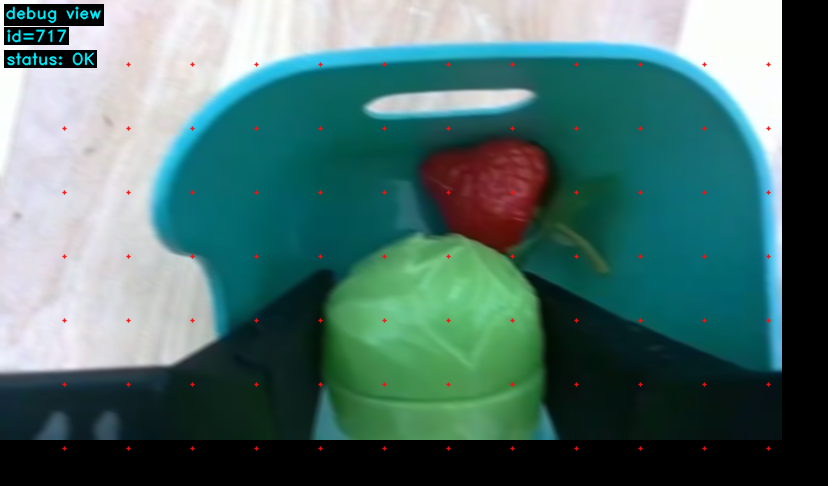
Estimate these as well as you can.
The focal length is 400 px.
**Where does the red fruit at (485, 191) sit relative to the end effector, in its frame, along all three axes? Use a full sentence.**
I can touch the red fruit at (485, 191) with my fingertips by moving 1.2 centimeters right, 3.0 centimeters up and 0.3 centimeters back.

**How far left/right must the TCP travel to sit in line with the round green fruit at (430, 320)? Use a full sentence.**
The left/right gap between the gripper fingers and the round green fruit at (430, 320) measures 0.3 centimeters left.

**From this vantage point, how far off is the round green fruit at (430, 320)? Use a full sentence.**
As far as I can tell, the round green fruit at (430, 320) is 7.1 centimeters from the camera.

